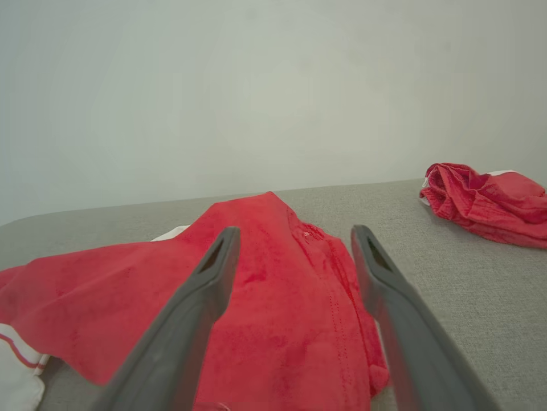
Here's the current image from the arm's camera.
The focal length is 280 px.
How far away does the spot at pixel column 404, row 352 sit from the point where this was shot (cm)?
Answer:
5.8 centimeters
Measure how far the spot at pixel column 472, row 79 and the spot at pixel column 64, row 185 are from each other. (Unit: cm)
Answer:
99.2 centimeters
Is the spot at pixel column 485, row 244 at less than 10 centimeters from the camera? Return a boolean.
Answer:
false
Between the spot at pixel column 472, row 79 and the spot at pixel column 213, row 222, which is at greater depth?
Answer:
the spot at pixel column 472, row 79
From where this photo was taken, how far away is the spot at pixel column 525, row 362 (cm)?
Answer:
16.1 centimeters
